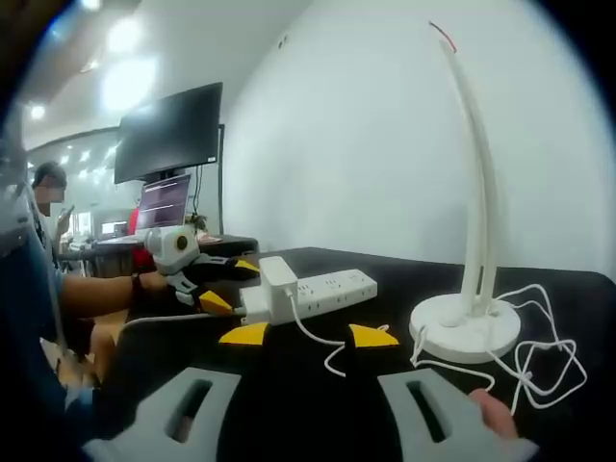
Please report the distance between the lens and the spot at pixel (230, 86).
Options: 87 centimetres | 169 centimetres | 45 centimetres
169 centimetres

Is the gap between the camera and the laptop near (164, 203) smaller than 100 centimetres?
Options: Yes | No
Yes

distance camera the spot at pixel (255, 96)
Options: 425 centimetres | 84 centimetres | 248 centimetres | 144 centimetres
144 centimetres

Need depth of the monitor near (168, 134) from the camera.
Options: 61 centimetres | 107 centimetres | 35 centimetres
61 centimetres

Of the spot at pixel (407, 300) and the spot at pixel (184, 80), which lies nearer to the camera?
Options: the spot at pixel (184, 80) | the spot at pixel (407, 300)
the spot at pixel (407, 300)

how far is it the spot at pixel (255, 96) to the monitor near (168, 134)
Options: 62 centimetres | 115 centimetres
115 centimetres

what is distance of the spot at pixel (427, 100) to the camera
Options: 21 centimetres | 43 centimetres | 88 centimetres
43 centimetres

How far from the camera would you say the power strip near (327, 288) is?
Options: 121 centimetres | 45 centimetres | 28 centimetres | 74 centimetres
28 centimetres

